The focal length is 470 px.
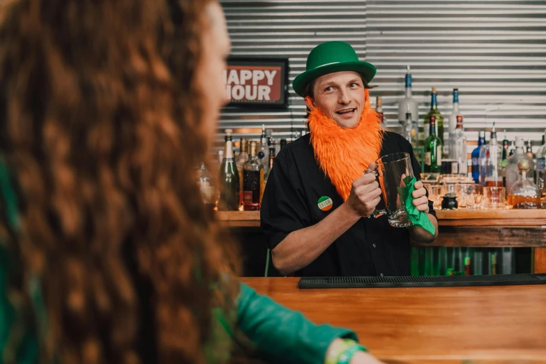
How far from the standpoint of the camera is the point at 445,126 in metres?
3.12

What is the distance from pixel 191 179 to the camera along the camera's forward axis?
547mm

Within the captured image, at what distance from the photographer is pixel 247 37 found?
3207 millimetres

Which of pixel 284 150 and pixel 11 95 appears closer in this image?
pixel 11 95

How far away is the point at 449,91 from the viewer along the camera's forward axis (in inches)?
123

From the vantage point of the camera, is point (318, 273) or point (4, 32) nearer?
point (4, 32)

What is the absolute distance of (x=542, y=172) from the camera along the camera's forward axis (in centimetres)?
275

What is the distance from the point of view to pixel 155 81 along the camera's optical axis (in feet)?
1.69

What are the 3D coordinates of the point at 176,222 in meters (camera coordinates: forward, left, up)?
(0.52, 0.11, -0.04)

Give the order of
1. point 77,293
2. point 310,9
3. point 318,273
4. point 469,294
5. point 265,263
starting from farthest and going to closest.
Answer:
point 310,9
point 265,263
point 318,273
point 469,294
point 77,293

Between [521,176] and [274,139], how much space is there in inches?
59.9

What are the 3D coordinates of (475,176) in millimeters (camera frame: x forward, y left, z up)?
(2918, -1260, 33)

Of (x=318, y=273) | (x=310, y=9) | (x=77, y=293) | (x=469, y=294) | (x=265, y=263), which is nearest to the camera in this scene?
(x=77, y=293)

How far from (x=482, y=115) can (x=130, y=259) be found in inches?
121

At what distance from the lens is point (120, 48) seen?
500 mm

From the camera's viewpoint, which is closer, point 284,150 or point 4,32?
point 4,32

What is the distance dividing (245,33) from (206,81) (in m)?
2.78

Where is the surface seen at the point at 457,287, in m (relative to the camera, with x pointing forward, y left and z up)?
(1.25, -0.49, -0.28)

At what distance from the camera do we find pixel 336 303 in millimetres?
1117

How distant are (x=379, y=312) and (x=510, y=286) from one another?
0.44 meters

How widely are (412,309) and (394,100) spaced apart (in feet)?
7.64

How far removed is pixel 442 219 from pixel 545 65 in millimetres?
1525

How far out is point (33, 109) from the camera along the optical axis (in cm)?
49
